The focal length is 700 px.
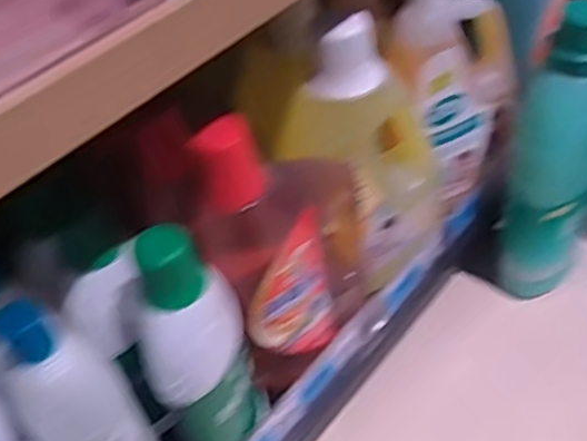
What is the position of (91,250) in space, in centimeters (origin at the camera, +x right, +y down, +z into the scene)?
(-14.6, 2.1, 52.2)

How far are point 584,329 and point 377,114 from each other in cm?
35.0

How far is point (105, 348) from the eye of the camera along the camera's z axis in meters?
0.52

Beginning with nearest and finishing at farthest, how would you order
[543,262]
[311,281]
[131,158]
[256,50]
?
1. [131,158]
2. [311,281]
3. [256,50]
4. [543,262]

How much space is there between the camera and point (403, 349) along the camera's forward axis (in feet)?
2.81

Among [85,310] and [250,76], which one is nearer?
[85,310]

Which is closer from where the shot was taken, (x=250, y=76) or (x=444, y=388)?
(x=250, y=76)

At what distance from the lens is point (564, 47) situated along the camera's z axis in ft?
2.06

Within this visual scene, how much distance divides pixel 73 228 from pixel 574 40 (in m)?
0.45

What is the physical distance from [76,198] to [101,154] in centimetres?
3.8

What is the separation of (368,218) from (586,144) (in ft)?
0.74

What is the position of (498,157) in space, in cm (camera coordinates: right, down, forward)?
(22.4, -6.9, 75.7)

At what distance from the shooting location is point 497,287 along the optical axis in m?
0.81

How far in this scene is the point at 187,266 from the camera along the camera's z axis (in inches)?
18.30

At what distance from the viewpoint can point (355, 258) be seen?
64.6cm

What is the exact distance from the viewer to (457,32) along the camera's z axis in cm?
66.1

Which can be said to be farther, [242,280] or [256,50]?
[256,50]

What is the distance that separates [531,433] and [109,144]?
580 mm

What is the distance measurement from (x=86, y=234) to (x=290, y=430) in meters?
0.25

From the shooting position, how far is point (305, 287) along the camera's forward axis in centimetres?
57.4

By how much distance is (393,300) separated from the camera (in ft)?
2.29

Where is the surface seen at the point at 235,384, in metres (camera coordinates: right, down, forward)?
(-0.045, 0.128, 0.550)

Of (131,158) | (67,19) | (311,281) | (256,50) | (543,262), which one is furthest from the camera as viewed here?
(543,262)
